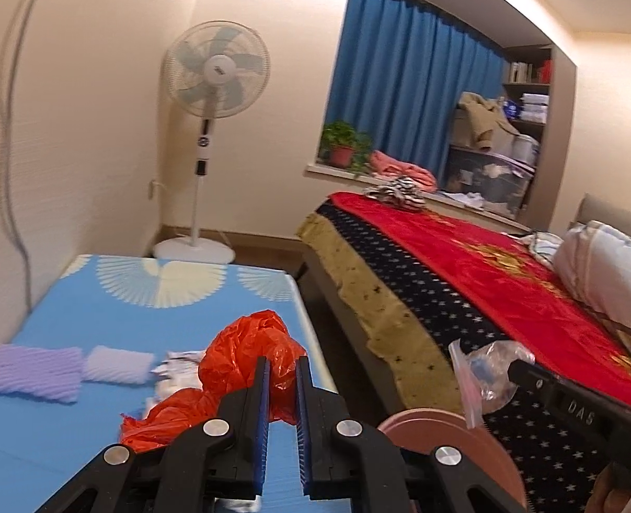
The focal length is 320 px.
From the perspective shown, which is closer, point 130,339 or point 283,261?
point 130,339

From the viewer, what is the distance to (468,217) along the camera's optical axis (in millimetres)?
2066

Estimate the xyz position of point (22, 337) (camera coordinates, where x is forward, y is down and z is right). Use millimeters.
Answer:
(302, 104, -410)

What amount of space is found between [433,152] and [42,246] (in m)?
2.65

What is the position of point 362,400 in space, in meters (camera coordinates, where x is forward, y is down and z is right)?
(0.864, 0.412, 0.144)

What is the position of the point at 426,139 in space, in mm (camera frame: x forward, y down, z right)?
(2413, -958, 914)

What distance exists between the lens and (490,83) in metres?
2.37

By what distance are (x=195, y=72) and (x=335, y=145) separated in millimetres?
992

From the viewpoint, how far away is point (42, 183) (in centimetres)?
37.0

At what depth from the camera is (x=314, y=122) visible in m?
1.59

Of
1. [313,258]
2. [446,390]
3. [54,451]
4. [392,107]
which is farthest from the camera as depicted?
[392,107]

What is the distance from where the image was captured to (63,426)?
224 mm

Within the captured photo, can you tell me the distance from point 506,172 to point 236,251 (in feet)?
6.55

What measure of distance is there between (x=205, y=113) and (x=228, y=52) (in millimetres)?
294

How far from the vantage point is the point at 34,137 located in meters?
0.32

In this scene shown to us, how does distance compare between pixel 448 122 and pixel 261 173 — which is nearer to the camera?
pixel 261 173

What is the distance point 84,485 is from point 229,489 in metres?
0.04

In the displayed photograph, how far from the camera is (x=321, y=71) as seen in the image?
149.8 cm

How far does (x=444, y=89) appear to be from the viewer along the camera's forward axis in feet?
7.47

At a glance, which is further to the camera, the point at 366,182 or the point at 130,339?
the point at 366,182

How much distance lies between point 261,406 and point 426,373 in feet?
1.77

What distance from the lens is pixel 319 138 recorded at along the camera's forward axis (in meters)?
1.64

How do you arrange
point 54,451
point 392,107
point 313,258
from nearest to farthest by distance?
point 54,451 < point 313,258 < point 392,107
